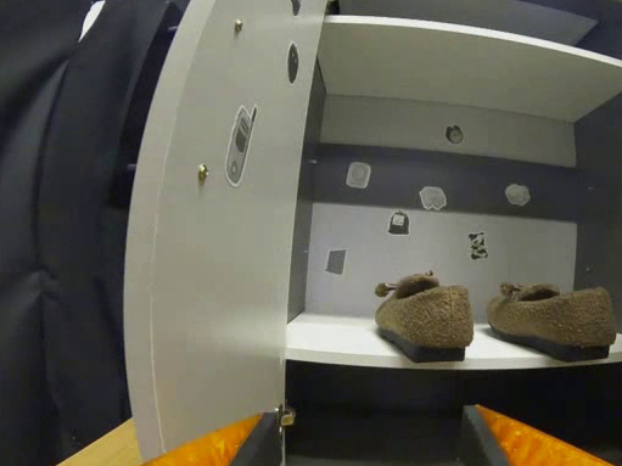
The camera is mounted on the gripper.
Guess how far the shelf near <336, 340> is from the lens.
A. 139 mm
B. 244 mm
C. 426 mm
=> C. 426 mm
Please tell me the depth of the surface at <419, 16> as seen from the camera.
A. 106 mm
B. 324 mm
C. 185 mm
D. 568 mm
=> D. 568 mm
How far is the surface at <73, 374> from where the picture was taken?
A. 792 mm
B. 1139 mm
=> A. 792 mm
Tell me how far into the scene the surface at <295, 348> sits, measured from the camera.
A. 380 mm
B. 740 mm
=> A. 380 mm
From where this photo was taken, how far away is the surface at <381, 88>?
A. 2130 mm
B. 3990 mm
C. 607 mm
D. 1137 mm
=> C. 607 mm
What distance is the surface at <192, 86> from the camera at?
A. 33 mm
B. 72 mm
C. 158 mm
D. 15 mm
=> C. 158 mm
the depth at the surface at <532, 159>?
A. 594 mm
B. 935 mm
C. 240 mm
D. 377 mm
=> A. 594 mm
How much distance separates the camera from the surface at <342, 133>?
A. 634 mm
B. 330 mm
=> A. 634 mm
